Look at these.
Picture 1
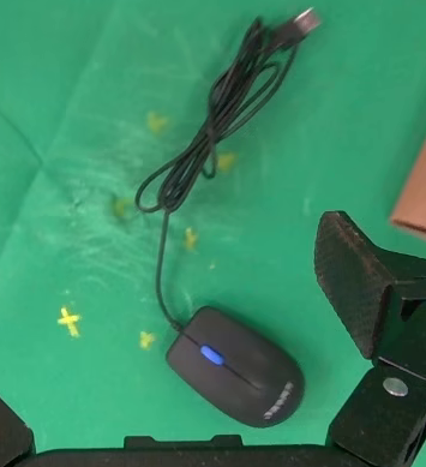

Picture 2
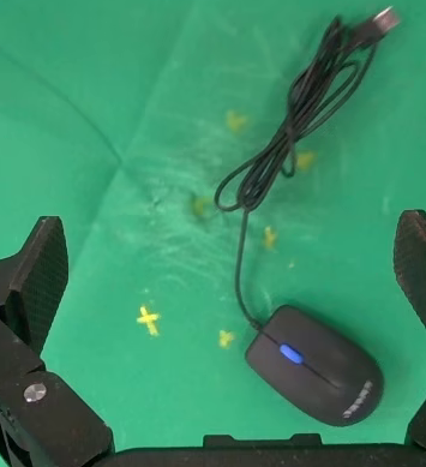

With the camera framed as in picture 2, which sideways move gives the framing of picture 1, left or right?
Right.
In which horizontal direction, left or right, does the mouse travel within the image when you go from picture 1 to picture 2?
Right.
